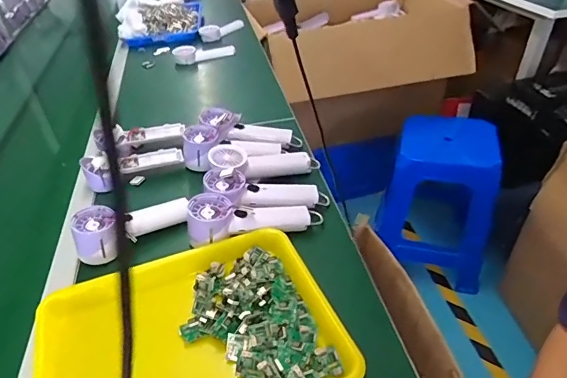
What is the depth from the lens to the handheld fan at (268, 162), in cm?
70.4
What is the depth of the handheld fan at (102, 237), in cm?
61.9
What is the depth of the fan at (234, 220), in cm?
60.7
